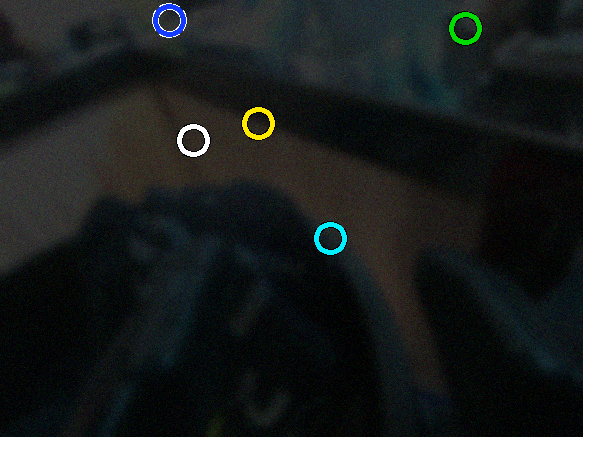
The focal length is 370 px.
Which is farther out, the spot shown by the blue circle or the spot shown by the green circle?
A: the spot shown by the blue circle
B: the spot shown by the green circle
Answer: A: the spot shown by the blue circle
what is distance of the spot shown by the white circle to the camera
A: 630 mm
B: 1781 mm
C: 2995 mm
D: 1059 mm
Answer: D: 1059 mm
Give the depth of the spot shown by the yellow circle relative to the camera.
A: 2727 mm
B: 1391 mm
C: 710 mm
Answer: C: 710 mm
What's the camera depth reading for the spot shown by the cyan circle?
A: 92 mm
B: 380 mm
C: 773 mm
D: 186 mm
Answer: D: 186 mm
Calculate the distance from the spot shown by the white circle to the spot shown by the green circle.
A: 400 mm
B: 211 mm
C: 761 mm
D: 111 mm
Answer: C: 761 mm
